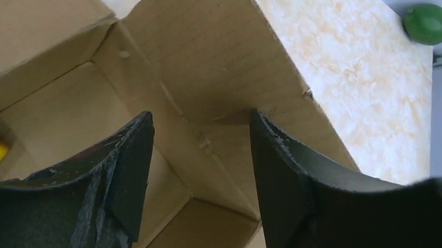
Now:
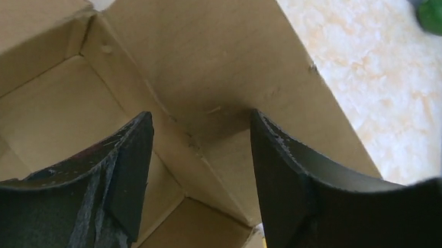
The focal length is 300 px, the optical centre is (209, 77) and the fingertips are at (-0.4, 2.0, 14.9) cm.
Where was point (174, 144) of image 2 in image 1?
[183, 142]
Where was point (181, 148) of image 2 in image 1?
[190, 146]
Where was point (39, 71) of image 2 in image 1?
[55, 76]
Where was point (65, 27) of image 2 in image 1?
[88, 34]
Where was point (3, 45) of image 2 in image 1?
[36, 49]
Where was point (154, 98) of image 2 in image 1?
[169, 99]
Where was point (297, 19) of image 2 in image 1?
[292, 29]
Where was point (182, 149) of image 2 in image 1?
[191, 146]
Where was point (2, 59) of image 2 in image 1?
[33, 62]
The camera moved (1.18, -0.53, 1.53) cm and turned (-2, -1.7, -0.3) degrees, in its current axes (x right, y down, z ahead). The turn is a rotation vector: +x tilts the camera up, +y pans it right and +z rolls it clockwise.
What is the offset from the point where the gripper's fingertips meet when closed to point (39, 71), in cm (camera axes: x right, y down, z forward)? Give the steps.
In image 1: (55, 76)
Lens distortion: small
Corrected for the turn = (55, 76) rotated by (2, 1.7, 0.3) degrees = (66, 65)
Disparity in x = 66 - 39 = 27 px
Pixels from centre = 66 - 209 = -143 px
Depth = (focal length × move right - pixels from centre × move ahead) / disparity = (300 × 1.18 - (-143) × 1.53) / 27 = (354 - (-218.79)) / 27 = 572.79 / 27 = 21.2 cm
Right of the camera ≈ -12.2 cm
Down from the camera ≈ -0.4 cm
Offset = (right, down, depth) - fingertips = (-12.2, -0.4, 21.2) - (-0.4, 2.0, 14.9) = (-11.8, -2.4, 6.3) cm
Between the fingers? no
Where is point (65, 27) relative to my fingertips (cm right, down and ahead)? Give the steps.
In image 1: (88, 34)
Lens distortion: small
Corrected for the turn = (88, 34) rotated by (2, 1.7, 0.3) degrees = (98, 23)
Disparity in x = 98 - 65 = 33 px
Pixels from centre = 98 - 209 = -111 px
Depth = (focal length × move right - pixels from centre × move ahead) / disparity = (300 × 1.18 - (-111) × 1.53) / 33 = (354 - (-169.83)) / 33 = 523.83 / 33 = 15.9 cm
Right of the camera = (x - centre x) × depth / focal length = (65 - 209) × 15.9 / 300 = -7.6 cm
Down from the camera = (y - centre y) × depth / focal length = (27 - 77) × 15.9 / 300 = -2.6 cm
Offset = (right, down, depth) - fingertips = (-7.6, -2.6, 15.9) - (-0.4, 2.0, 14.9) = (-7.2, -4.6, 1.0) cm
Between the fingers? no
